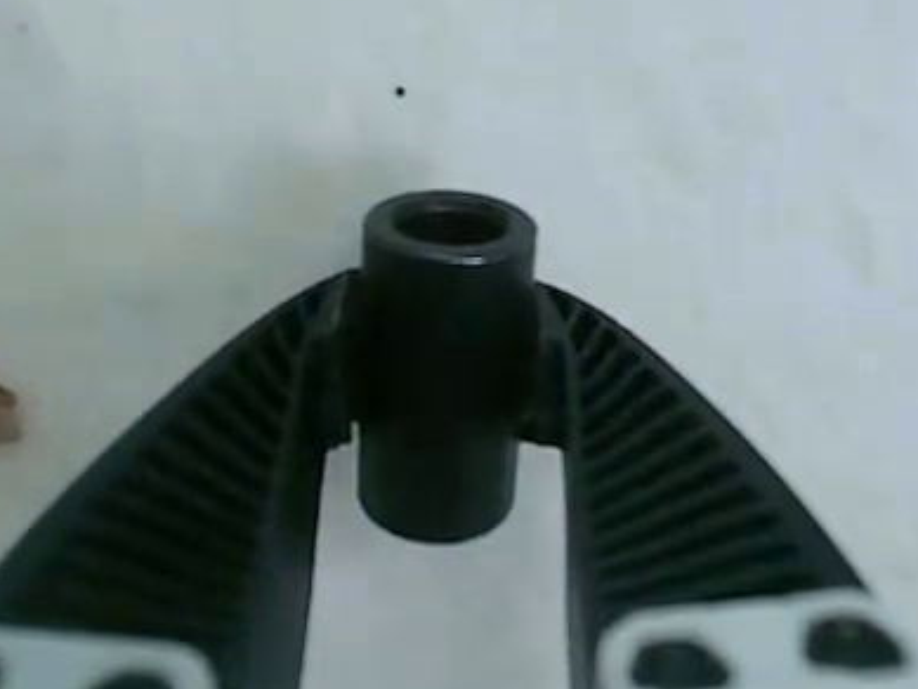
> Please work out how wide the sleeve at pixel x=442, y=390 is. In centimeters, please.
2.3 centimeters
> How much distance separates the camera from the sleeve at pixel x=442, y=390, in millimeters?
116 millimeters
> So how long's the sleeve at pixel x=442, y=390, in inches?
1.6 inches
